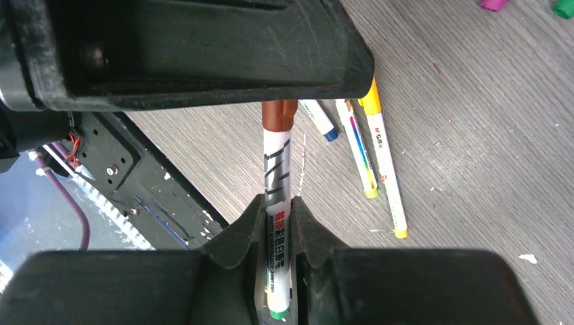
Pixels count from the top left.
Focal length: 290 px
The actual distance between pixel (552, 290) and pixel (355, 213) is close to 14.8 cm.
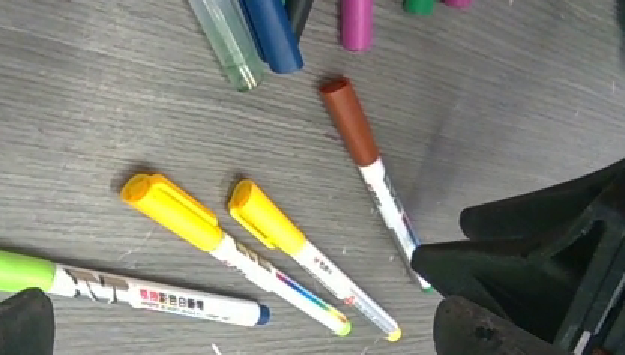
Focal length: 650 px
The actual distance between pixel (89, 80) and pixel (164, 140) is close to 3.4 cm.
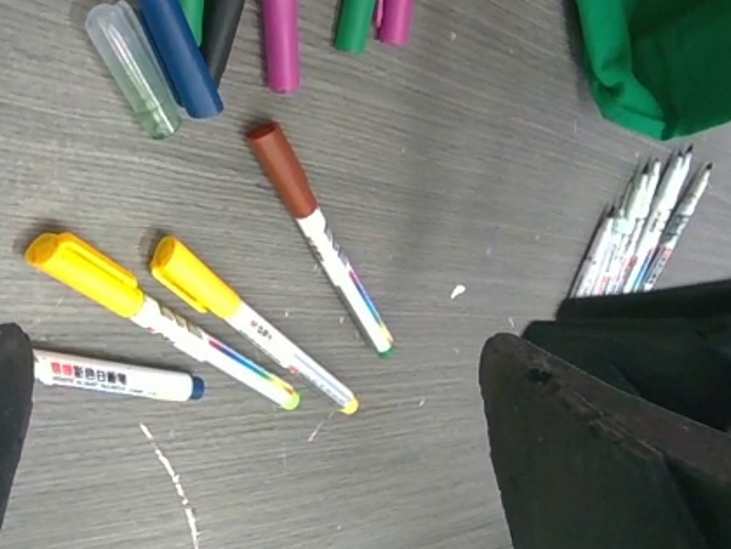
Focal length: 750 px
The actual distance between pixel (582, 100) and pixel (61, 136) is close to 29.2 cm.
